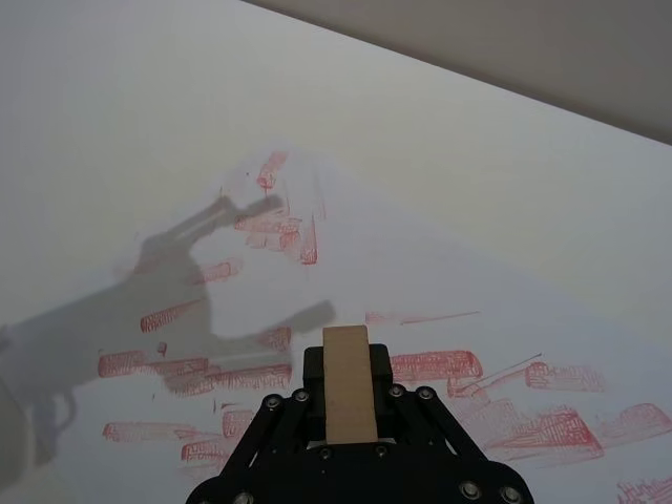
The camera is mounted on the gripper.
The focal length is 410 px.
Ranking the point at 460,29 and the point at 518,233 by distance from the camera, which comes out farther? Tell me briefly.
The point at 460,29.

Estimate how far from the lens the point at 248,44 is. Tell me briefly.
14.0 inches from the camera.

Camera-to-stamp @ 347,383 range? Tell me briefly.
Depth: 5.6 inches.

